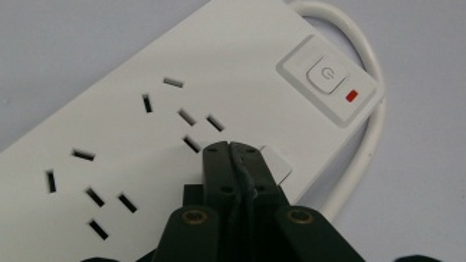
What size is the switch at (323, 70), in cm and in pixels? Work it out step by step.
Real size ≈ 1.3 cm
Opposite edges: (316, 63), (337, 84)
Size in the image = √((337 − 316)² + (84 − 63)²) = 30 px
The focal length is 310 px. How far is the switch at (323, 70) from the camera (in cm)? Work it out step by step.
Distance = focal length × real size / size in the image = 310 × 1.3 / 30 = 13.4 cm
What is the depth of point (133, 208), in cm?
10.7
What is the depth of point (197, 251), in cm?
6.3
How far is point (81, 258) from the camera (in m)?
0.099
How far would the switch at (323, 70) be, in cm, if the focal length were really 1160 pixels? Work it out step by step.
Distance = focal length × real size / size in the image = 1160 × 1.3 / 30 = 50.3 cm
